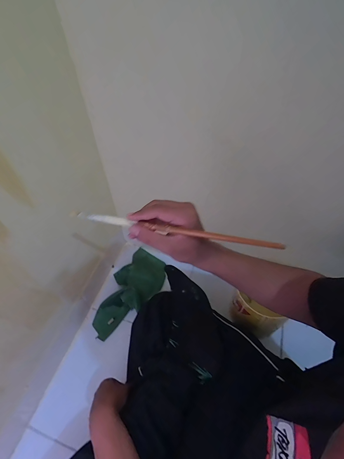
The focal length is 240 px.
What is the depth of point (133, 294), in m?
0.73
